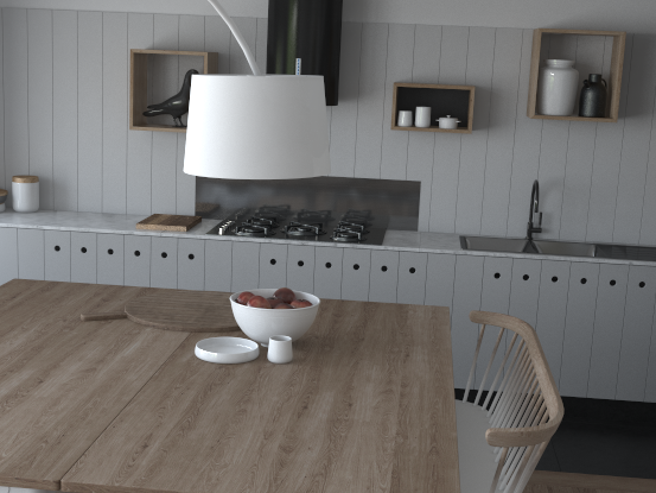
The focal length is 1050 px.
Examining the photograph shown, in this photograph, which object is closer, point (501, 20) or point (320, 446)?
point (320, 446)

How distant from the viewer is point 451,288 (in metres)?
5.69

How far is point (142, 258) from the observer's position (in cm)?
583

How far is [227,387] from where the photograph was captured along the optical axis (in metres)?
3.17

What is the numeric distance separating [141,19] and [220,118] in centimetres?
340

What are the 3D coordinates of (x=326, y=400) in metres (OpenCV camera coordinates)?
(0.00, 0.46, 3.09)

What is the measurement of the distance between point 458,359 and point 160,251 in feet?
5.75

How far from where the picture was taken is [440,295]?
5699 mm

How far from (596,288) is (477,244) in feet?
2.55

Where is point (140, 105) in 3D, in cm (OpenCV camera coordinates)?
(-109, -82, 612)

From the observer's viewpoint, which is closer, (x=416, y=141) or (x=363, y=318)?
(x=363, y=318)

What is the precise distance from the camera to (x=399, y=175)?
618 cm

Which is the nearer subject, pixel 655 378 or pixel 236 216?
pixel 655 378

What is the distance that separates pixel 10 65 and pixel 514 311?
331 centimetres

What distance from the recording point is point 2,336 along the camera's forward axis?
11.8 feet

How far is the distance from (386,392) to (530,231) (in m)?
3.12

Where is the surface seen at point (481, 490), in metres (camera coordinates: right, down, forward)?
(0.47, 0.75, 3.22)

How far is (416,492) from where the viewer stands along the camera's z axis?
96.8 inches

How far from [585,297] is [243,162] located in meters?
3.14

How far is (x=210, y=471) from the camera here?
2.53 metres

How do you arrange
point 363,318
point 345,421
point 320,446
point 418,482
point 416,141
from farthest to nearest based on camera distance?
1. point 416,141
2. point 363,318
3. point 345,421
4. point 320,446
5. point 418,482

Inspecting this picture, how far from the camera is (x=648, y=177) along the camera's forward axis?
6.04m

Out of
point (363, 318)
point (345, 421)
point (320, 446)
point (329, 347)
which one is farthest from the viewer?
point (363, 318)
